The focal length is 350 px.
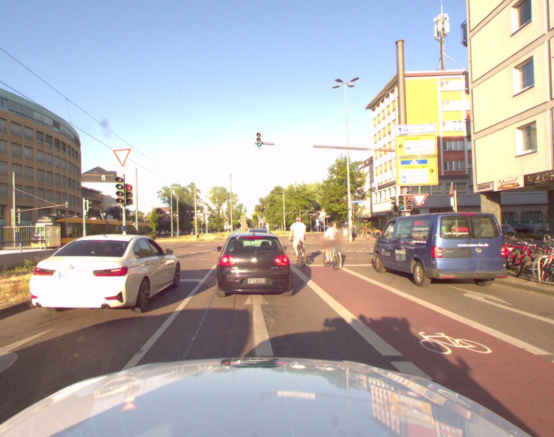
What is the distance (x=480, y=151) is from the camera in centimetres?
2009

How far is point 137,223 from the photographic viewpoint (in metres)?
51.8

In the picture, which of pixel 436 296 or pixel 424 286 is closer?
pixel 436 296

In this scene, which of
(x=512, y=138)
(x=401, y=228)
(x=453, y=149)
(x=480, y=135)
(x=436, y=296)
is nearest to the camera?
(x=436, y=296)

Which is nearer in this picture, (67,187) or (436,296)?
(436,296)

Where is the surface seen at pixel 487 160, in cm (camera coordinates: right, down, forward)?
(1077, -295, 1952)

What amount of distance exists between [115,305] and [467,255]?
8.08 meters

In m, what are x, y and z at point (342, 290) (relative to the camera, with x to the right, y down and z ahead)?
(1.55, 1.75, 8.90)

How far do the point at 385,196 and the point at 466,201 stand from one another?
37.5ft

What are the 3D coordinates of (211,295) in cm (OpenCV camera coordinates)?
(-154, 176, 800)

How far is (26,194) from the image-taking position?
58.3m

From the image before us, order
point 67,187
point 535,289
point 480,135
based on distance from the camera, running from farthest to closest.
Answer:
point 67,187, point 480,135, point 535,289

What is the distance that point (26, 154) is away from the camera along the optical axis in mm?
58776

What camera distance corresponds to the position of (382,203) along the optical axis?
194 ft

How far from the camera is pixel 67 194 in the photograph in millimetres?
71242

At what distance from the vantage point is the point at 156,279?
7.18 m

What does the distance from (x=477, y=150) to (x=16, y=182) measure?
215 feet

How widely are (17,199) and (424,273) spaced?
6701cm

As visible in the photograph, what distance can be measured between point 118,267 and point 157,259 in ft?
5.71

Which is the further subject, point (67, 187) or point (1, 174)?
point (67, 187)

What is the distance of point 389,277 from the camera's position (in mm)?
11312

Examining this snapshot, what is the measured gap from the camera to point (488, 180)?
64.2 ft

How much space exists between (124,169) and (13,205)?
5079cm
